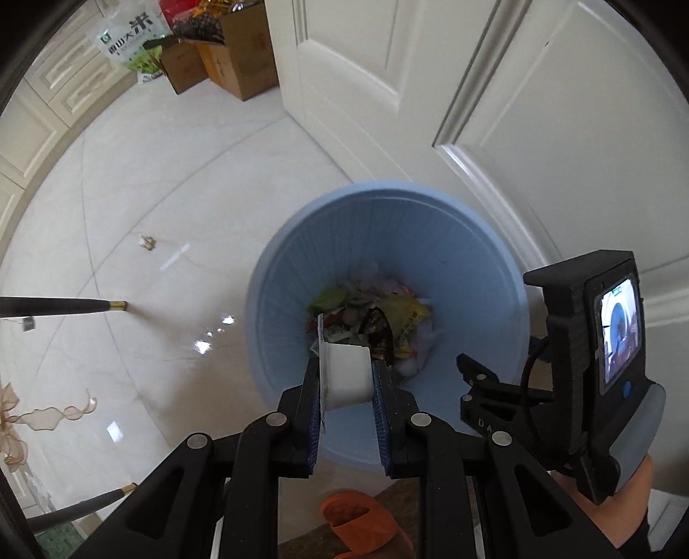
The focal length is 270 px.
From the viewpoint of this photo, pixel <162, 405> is 19.3 inches away.
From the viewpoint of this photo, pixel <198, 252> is 22.3 inches away.
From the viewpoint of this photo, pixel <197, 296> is 21.5 inches away.
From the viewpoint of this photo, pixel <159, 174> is 24.3 inches away.
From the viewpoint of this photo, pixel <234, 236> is 22.6 inches away.
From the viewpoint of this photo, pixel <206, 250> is 22.4 inches away.
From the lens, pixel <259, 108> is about 25.7 inches away.
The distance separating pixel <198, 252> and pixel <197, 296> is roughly 4.1 inches.
